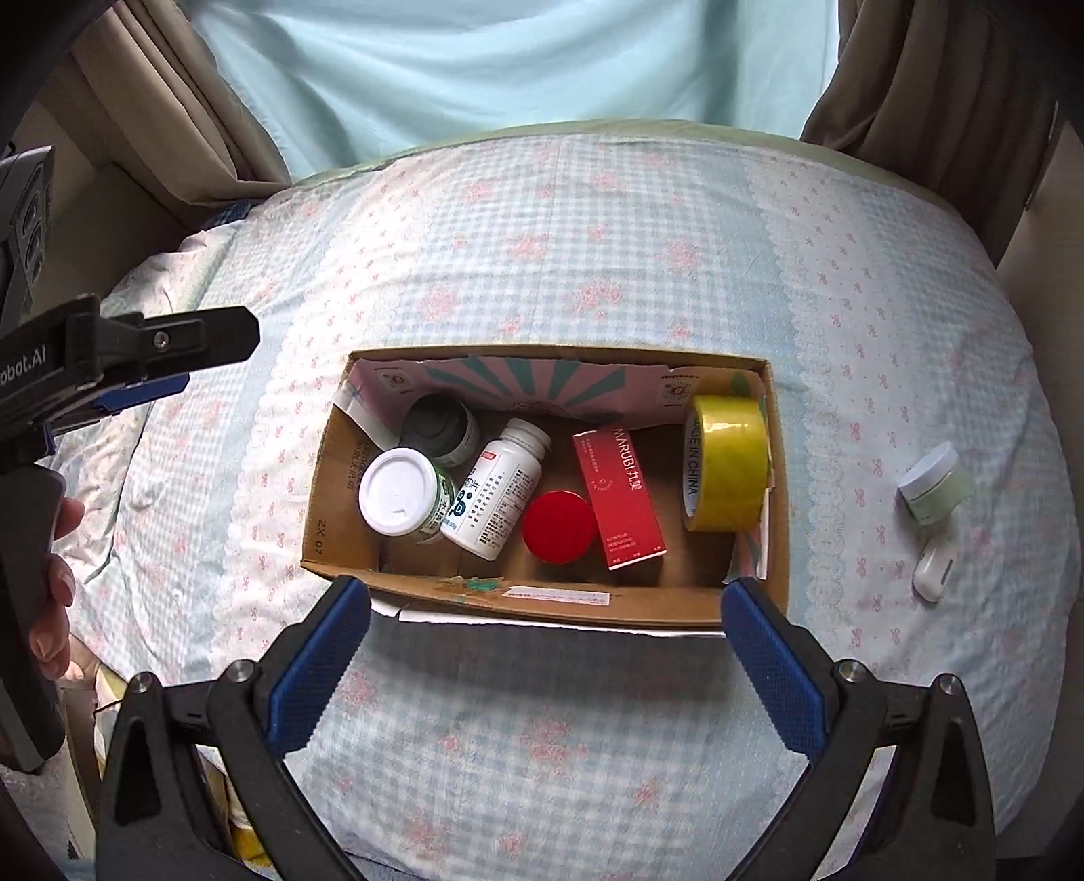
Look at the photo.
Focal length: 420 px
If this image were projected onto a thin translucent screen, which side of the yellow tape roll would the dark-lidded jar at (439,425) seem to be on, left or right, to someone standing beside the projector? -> left
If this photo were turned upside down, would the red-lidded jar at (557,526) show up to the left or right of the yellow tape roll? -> right
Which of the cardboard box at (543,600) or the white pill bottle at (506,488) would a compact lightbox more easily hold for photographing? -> the white pill bottle
